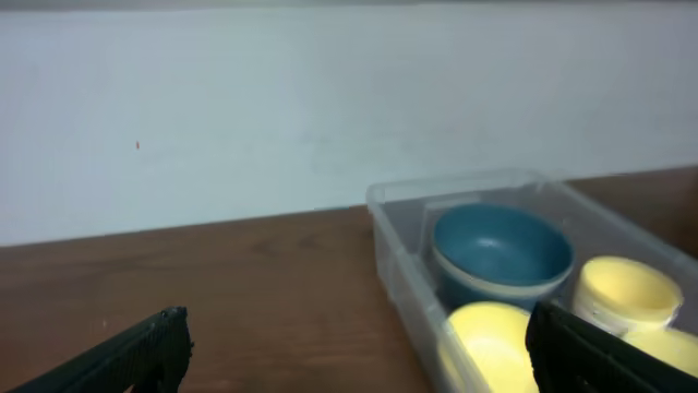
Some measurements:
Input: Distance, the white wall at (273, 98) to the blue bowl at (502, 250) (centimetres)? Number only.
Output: 42.7
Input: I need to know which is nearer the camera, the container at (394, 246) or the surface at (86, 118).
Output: container at (394, 246)
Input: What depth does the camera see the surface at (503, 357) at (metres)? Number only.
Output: 0.376
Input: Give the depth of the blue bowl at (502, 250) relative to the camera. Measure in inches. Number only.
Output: 20.1
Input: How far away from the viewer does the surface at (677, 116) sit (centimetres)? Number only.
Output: 78.2
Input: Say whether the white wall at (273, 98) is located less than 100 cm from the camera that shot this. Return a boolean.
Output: true
